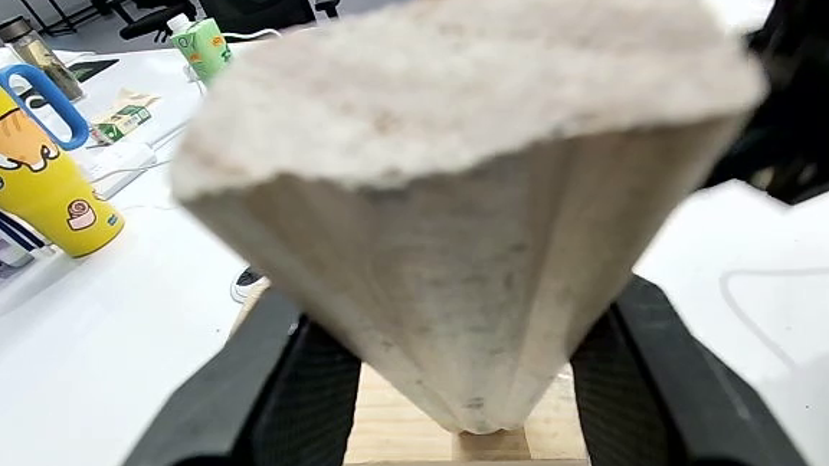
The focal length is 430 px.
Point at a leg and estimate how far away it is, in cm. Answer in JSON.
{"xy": [464, 193], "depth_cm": 4.0}
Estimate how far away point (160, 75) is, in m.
0.69
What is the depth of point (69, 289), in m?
0.37
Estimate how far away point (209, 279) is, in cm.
33.8
